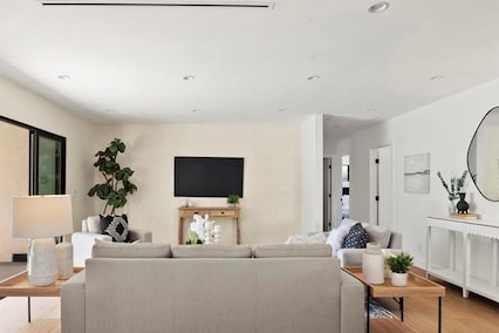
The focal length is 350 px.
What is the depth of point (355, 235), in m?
3.853
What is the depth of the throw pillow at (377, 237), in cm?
394.9
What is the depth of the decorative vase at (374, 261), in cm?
261.3
